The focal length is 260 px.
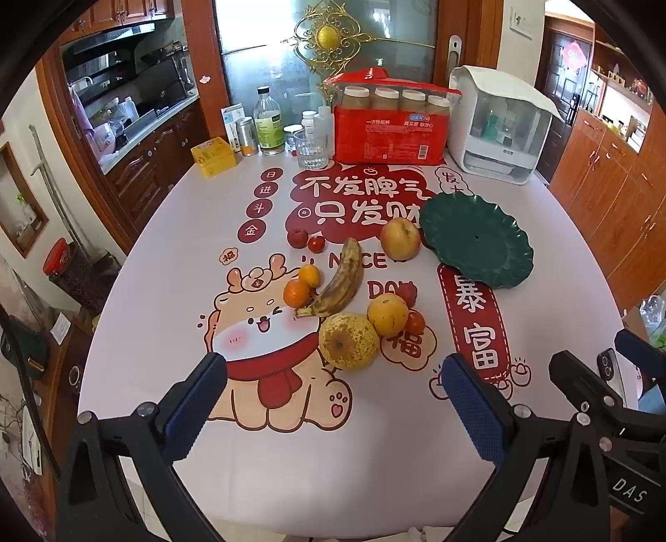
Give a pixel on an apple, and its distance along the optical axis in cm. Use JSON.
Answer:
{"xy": [401, 238], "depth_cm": 36.5}

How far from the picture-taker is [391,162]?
578mm

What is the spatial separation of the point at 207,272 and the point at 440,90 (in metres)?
0.64

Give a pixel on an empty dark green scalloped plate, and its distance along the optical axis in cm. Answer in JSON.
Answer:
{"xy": [479, 242], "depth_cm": 41.7}

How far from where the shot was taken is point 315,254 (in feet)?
1.37

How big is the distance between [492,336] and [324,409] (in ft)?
0.86

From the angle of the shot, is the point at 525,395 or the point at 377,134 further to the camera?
the point at 377,134

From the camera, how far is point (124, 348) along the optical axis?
0.32 m

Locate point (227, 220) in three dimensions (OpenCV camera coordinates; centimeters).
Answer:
(-21.1, -12.7, 48.1)

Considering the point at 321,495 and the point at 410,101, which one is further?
the point at 410,101

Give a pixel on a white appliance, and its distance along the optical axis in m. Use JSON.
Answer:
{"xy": [495, 125], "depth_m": 0.451}

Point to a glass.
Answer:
[311,150]

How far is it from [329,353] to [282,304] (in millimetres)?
118

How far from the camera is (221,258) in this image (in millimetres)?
422

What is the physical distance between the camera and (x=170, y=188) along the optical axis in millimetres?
1430

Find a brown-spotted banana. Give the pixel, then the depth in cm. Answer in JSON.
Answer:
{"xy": [338, 282], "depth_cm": 34.5}

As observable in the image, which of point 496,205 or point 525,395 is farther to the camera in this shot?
point 496,205

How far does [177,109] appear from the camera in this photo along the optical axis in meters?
1.31

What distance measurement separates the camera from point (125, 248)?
41.73 inches

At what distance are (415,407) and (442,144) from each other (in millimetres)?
593

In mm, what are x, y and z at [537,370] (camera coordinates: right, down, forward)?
(316, 134, 280)

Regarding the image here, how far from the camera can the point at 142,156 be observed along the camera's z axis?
1.10 metres

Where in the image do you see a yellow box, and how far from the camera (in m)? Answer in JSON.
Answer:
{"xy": [213, 156], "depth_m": 0.575}
